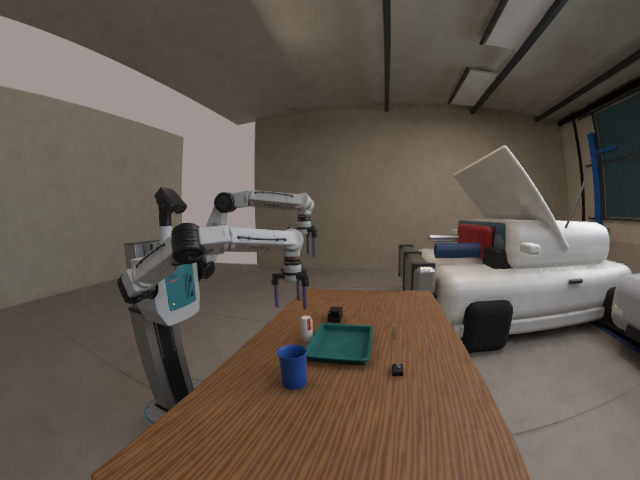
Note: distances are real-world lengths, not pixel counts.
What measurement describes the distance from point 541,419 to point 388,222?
210.56 inches

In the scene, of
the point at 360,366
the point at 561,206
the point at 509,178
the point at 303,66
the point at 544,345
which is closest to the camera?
the point at 360,366

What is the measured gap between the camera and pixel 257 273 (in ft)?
19.635

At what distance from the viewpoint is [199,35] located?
2.706 meters

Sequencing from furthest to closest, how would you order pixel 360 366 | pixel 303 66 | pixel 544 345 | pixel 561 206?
pixel 561 206 > pixel 303 66 > pixel 544 345 > pixel 360 366

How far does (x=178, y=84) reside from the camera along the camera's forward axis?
401.9 cm

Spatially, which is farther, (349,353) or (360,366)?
(349,353)

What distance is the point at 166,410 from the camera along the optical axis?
3.342 ft

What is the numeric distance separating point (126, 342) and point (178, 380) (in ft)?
5.701

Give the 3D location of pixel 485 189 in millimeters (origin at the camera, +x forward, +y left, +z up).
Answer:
(2989, -2290, 699)

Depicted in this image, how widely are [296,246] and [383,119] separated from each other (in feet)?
19.581

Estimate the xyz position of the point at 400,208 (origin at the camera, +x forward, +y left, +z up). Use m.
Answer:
(5.918, -1.934, 0.757)

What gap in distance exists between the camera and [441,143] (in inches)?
217.33

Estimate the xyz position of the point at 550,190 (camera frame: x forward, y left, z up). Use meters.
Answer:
(4.852, -6.233, 1.339)

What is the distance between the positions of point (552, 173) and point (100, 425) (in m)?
9.231

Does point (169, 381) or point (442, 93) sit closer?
point (169, 381)

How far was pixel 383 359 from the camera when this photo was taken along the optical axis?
2.574ft

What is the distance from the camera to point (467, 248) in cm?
260.5

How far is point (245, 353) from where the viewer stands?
84.0 centimetres

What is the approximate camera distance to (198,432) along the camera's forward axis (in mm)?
429

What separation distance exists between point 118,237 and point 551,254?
817.6cm

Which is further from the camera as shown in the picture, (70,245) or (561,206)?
(561,206)

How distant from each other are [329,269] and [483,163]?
447.0 cm
